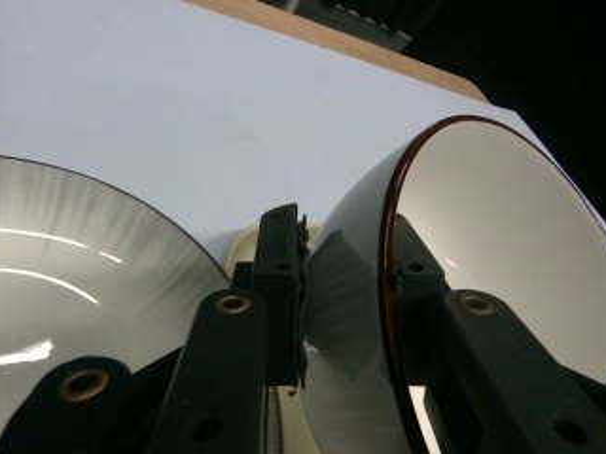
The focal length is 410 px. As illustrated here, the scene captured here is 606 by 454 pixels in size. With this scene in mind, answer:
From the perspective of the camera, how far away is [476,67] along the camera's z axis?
1.282 meters

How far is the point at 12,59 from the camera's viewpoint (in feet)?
0.701

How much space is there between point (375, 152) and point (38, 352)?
288 mm

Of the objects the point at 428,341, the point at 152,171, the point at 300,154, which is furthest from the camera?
the point at 300,154

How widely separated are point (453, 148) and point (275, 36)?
0.292m

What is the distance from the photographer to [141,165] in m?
0.218

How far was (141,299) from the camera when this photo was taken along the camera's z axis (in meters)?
0.165

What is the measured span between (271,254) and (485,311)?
43mm

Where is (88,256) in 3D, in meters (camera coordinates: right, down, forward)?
(-0.086, 0.012, 0.162)

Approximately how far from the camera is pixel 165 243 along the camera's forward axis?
170 mm

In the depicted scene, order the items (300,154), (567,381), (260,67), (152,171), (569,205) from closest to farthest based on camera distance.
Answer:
(567,381), (569,205), (152,171), (300,154), (260,67)

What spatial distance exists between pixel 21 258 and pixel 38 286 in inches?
0.50

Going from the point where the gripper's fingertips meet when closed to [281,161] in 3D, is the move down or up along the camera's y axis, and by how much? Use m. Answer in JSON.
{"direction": "up", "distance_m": 0.052}

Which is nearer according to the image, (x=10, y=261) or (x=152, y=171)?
(x=10, y=261)

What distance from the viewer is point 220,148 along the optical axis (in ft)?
0.845

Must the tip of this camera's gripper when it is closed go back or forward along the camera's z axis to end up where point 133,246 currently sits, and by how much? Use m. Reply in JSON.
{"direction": "forward", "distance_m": 0.054}

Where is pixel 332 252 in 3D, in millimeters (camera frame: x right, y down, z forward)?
(7, 6, 98)

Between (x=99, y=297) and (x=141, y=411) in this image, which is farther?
(x=99, y=297)

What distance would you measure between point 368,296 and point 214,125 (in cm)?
21.5

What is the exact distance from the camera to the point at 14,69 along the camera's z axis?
0.211 metres

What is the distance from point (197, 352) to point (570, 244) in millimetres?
173

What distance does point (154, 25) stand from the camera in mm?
298

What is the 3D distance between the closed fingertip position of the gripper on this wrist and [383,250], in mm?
33

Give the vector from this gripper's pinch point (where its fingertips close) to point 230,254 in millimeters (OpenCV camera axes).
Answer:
(-42, 6, 85)

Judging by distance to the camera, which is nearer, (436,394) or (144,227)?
(436,394)

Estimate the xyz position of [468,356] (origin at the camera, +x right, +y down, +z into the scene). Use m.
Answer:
(0.025, 0.019, 0.062)

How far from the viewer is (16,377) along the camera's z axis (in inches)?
5.25
